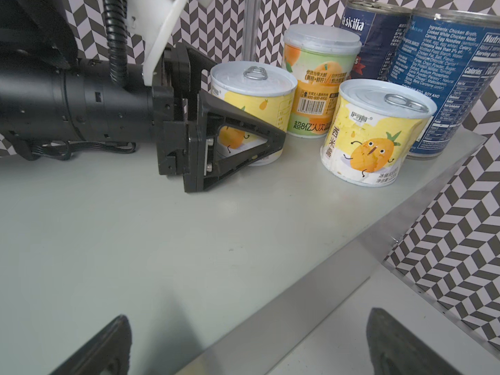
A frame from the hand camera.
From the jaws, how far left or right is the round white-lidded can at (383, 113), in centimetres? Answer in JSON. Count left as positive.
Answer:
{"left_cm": -10.5}
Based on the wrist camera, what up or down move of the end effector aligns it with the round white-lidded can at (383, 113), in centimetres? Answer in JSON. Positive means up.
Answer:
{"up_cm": 6.5}
